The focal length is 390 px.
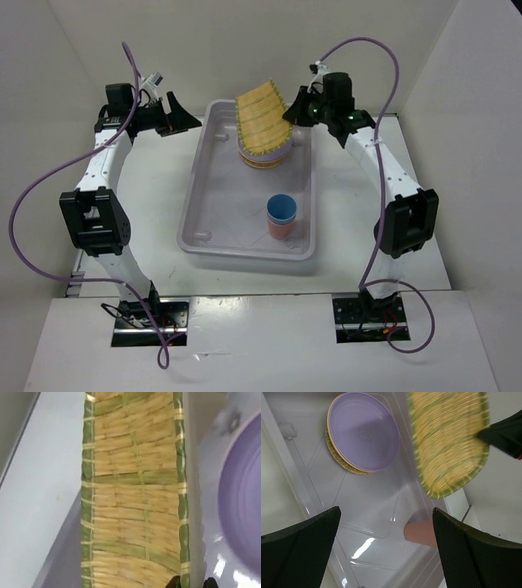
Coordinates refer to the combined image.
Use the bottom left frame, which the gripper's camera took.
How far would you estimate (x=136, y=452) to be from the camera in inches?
8.87

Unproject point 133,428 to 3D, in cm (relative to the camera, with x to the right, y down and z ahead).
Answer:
(0.2, -3.3, 22.4)

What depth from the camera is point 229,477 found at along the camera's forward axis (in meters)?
0.411

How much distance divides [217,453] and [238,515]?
118 mm

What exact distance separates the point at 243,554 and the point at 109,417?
19.9cm

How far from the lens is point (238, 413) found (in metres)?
0.481

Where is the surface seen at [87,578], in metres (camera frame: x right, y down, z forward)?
(-0.029, 0.061, 0.274)

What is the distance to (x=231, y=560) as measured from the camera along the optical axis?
432 mm

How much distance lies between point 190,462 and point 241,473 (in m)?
0.295

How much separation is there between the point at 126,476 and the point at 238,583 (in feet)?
0.799

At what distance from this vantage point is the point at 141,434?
8.54 inches

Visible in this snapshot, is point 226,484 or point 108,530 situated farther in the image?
point 226,484

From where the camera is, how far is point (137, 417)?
0.218 meters

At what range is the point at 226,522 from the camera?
0.391 metres

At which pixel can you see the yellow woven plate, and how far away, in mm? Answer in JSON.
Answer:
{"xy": [131, 477], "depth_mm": 234}

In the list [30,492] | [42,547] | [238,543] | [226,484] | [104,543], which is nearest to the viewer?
[104,543]

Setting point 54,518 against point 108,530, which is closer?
point 108,530

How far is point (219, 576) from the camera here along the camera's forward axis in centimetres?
43.6
